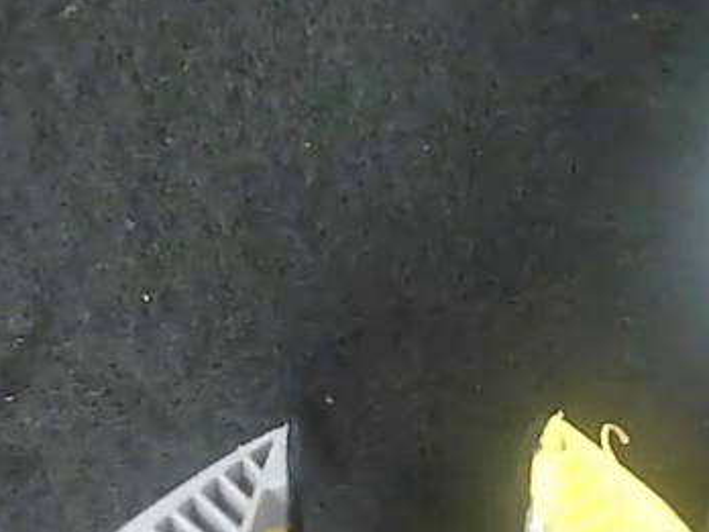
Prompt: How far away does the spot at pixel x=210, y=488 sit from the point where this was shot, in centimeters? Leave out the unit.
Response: 11.4

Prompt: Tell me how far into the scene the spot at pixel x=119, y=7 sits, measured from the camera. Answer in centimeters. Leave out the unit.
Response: 14.7

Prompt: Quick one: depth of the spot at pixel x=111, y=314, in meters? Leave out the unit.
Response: 0.143

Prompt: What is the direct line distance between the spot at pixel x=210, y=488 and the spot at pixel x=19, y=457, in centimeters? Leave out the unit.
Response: 4.2

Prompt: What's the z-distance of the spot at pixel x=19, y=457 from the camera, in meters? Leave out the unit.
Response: 0.141

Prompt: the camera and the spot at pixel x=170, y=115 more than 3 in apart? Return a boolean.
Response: true

